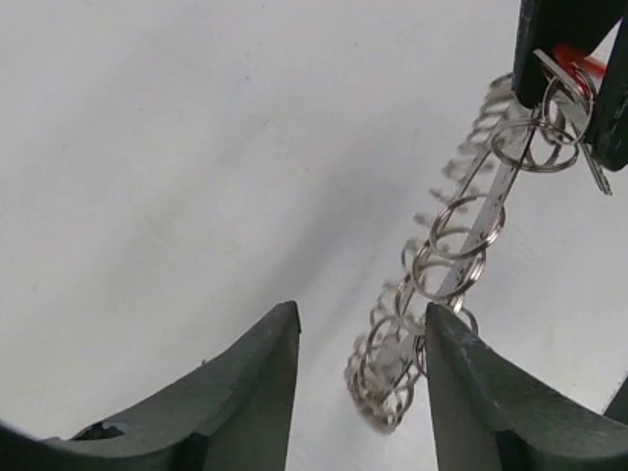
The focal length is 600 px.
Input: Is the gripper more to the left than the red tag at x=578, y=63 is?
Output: yes
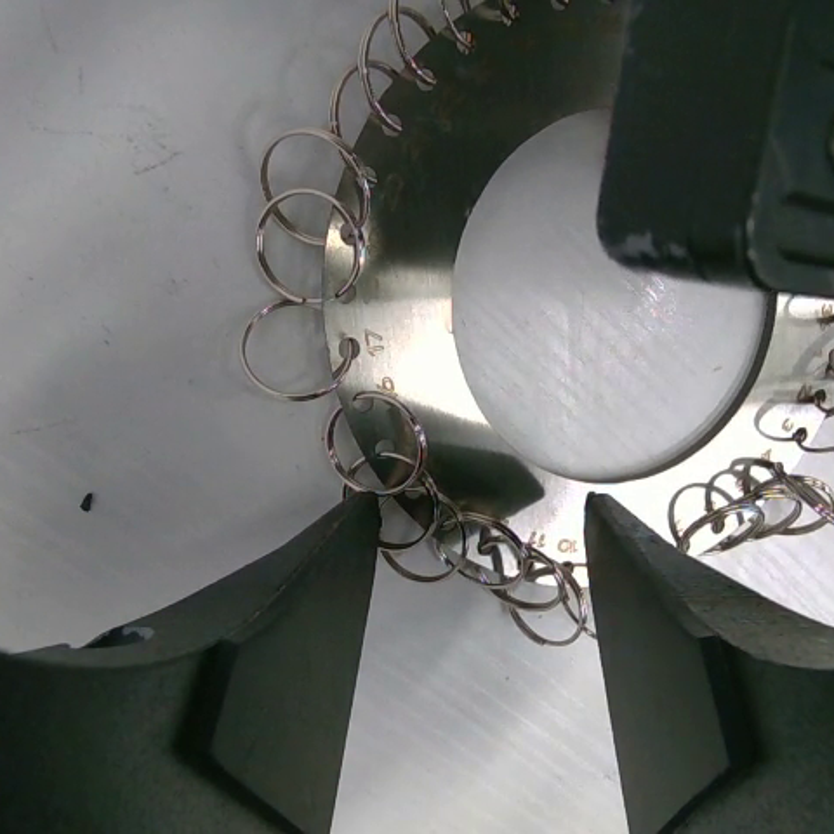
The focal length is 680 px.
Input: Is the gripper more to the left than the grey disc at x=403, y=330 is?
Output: no
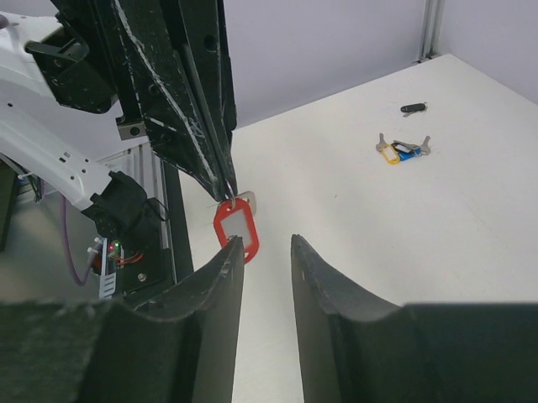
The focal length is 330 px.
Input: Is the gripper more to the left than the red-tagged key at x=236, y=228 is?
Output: no
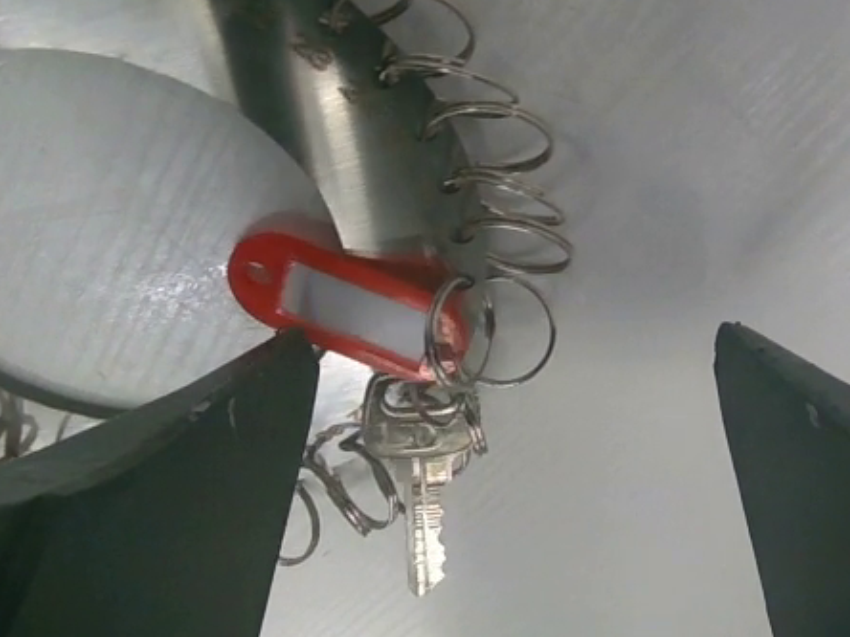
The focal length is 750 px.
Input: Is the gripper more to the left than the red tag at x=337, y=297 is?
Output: no
